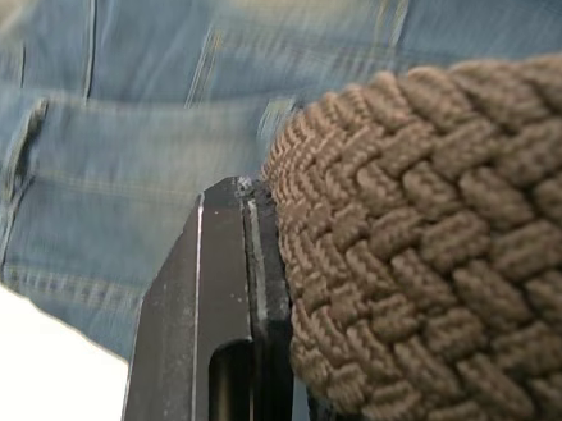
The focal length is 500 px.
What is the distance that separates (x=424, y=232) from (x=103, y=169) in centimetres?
23.5

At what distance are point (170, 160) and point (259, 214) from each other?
0.169 metres

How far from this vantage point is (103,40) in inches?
11.30

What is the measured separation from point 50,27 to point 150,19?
0.352 feet

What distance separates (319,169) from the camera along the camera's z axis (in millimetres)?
65

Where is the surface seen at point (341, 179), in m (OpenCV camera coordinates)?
(0.007, -0.004, 0.061)

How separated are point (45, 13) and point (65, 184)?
0.147m

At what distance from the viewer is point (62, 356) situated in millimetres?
269

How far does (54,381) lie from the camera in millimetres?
268

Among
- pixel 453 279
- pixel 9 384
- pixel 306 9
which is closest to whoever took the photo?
pixel 453 279

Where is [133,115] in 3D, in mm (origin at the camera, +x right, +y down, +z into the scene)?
(-78, -50, 258)

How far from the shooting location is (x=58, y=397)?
0.864 ft

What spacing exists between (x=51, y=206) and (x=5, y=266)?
4.4 centimetres

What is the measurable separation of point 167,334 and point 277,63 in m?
0.172

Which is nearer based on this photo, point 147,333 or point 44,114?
point 147,333

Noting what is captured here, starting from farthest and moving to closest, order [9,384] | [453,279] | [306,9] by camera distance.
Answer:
1. [9,384]
2. [306,9]
3. [453,279]

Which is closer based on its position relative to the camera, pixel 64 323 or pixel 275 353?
pixel 275 353

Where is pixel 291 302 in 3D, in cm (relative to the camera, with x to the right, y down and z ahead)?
(0.1, 1.1, 6.4)

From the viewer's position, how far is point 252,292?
0.064 metres

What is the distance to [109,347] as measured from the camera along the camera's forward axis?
23.6 centimetres

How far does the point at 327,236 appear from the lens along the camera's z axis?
0.061m

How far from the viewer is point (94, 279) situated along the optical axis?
0.243 metres

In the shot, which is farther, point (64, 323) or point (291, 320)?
point (64, 323)
